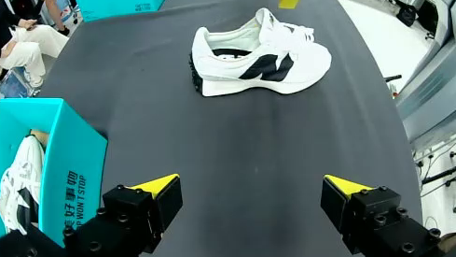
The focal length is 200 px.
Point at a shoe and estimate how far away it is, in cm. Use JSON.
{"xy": [259, 55], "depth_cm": 31.7}
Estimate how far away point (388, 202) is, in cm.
6.2
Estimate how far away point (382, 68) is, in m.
1.670
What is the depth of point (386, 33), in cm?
213.1
